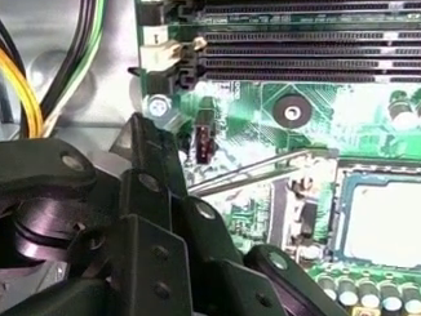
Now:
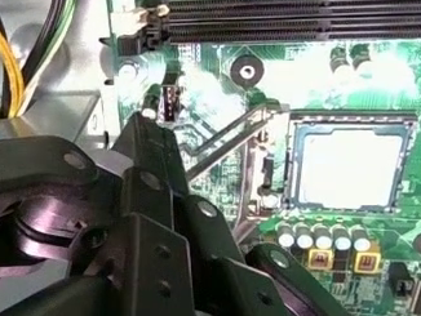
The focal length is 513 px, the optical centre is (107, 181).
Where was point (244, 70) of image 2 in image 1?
[289, 110]
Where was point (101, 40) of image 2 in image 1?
[130, 70]
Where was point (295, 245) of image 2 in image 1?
[336, 301]
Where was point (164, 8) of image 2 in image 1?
[201, 41]
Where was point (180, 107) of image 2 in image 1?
[214, 148]
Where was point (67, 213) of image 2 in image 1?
moved
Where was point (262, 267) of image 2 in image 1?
on the gripper
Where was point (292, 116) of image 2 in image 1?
[341, 163]
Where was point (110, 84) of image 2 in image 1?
hidden
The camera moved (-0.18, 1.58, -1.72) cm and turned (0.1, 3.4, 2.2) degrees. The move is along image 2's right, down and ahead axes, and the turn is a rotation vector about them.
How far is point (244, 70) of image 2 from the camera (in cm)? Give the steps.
In image 1: (289, 110)
Lens distortion: small
Without the rotation = (289, 110) rotated by (-0.1, -3.4, -2.2) degrees = (253, 106)
Parallax in y = 106 - 70 = 36 px
Pixels from centre = 106 - 181 = -75 px
Depth = (focal length * move down - pixels from centre * move ahead) / parallax = (513 * 1.58 - (-75) * (-1.72)) / 36 = (810.54 - 129) / 36 = 681.54 / 36 = 18.9 cm
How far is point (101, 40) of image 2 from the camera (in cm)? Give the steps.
In image 1: (130, 70)
Lens distortion: small
Without the rotation = (130, 70) rotated by (-0.1, -3.4, -2.2) degrees = (95, 71)
Parallax in y = 71 - 40 = 31 px
Pixels from centre = 71 - 181 = -110 px
Depth = (focal length * move down - pixels from centre * move ahead) / parallax = (513 * 1.58 - (-110) * (-1.72)) / 31 = (810.54 - 189.2) / 31 = 621.34 / 31 = 20.0 cm
